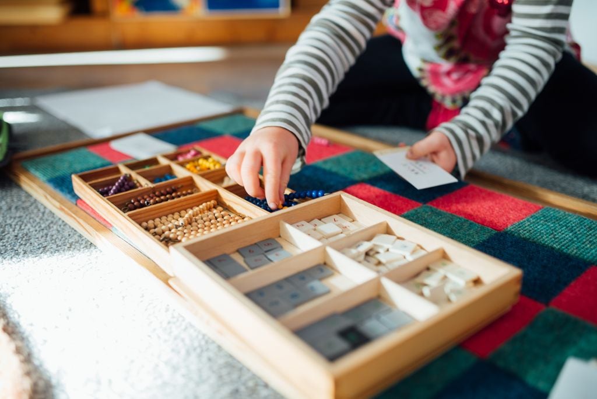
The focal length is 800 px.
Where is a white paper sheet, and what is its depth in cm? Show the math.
Location: (129, 107)
Endpoints: (38, 106), (231, 106)
Size in the image = 231 - 38 = 193 px
Actual size ≈ 27.1 cm
Distance from the camera = focal length * actual size / size in the image = 800 * 27.1 / 193 = 112.3 cm
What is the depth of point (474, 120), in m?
0.720
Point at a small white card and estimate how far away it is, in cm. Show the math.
Location: (415, 169)
Endpoints: (374, 152), (453, 182)
Size in the image = sqrt((453 - 374)^2 + (182 - 152)^2) = 85 px
Actual size ≈ 7.8 cm
Distance from the camera = focal length * actual size / size in the image = 800 * 7.8 / 85 = 73.4 cm
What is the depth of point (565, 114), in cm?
84.2
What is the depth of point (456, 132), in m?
0.714
